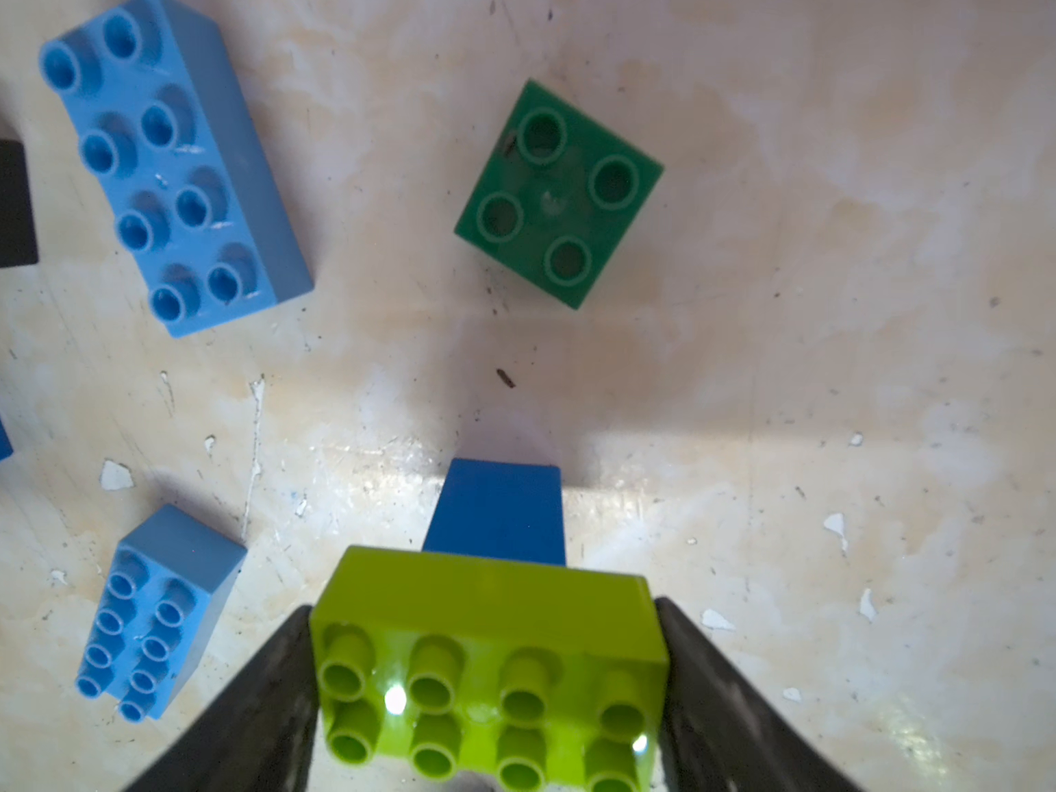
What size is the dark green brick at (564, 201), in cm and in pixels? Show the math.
Real size ~ 3.1 cm
Endpoints: (491, 155), (621, 237)
Apparent size = sqrt((621 - 491)**2 + (237 - 155)**2) = 154 px
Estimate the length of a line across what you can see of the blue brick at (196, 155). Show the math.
Real size ~ 3.6 cm
Endpoints: (107, 196), (254, 129)
Apparent size = sqrt((254 - 107)**2 + (196 - 129)**2) = 162 px
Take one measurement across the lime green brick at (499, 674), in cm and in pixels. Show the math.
Real size ~ 6.3 cm
Endpoints: (315, 654), (664, 693)
Apparent size = sqrt((664 - 315)**2 + (693 - 654)**2) = 351 px
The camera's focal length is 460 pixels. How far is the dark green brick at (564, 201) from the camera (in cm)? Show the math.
Distance = focal length * real size / apparent size = 460 * 3.1 / 154 = 9.3 cm
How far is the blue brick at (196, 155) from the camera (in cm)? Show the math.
Distance = focal length * real size / apparent size = 460 * 3.6 / 162 = 10.2 cm
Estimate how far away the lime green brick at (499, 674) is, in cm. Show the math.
Distance = focal length * real size / apparent size = 460 * 6.3 / 351 = 8.3 cm
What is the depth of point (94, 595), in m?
0.17
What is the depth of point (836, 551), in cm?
13.0
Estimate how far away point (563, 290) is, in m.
0.10
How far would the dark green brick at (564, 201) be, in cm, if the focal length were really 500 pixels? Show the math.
Distance = focal length * real size / apparent size = 500 * 3.1 / 154 = 10.1 cm
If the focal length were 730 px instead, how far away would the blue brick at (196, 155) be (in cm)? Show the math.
Distance = focal length * real size / apparent size = 730 * 3.6 / 162 = 16.2 cm
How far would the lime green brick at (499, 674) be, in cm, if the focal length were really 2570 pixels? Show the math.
Distance = focal length * real size / apparent size = 2570 * 6.3 / 351 = 46.1 cm
